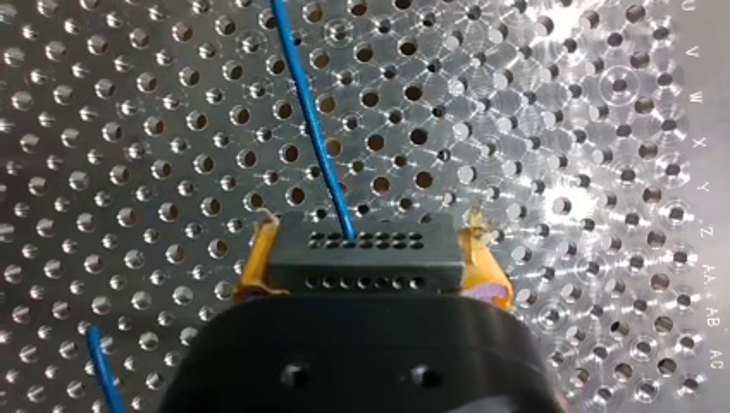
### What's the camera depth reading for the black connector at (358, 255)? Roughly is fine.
0.11 metres

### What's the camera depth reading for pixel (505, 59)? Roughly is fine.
0.23 metres

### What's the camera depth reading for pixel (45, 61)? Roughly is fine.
0.24 metres

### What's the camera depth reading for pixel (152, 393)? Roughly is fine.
0.25 metres

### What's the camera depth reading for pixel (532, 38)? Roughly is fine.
0.23 metres

